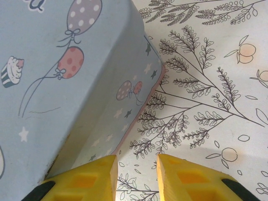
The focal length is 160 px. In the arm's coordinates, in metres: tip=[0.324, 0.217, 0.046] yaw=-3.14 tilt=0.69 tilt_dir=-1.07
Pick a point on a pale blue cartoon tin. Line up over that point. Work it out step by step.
Pale blue cartoon tin: pixel (63, 75)
Spot straight below the gripper: (152, 153)
Error right in the image ≈ -0.013 m
Error up in the image ≈ 0.040 m
Image right, in the arm's axes = (cos(yaw), sin(yaw)) = (cos(-3.14), sin(-3.14)) = (-1.000, -0.002)
Image up, in the arm's axes = (-sin(yaw), cos(yaw)) = (0.002, -1.000)
Move = error right × image right + error up × image up = -0.013 × (-1.000, -0.002) + 0.040 × (0.002, -1.000) = (0.013, -0.040) m
Goal = tip + move = (0.324, 0.217) + (0.013, -0.040) = (0.337, 0.177) m
Distance to move = √(0.013² + (-0.040)²) = 0.042 m
Lined up to begin with (within 0.02 m)? 0.042 ≥ 0.02, so no
